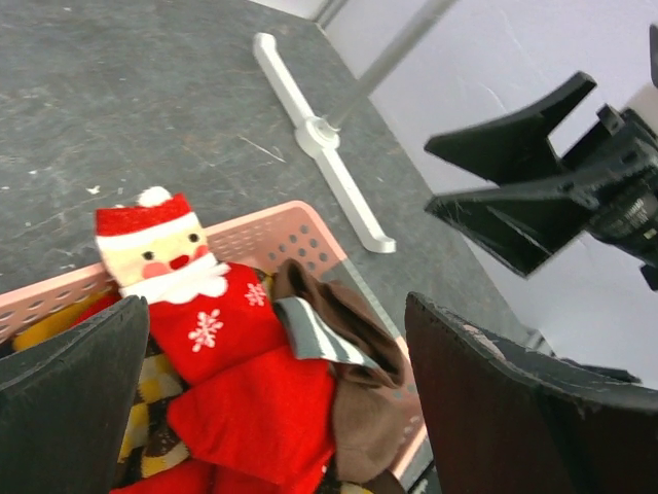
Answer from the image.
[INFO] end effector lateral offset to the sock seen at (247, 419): Left by 1.5 centimeters
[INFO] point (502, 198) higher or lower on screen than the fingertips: Higher
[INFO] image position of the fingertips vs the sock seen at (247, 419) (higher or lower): Higher
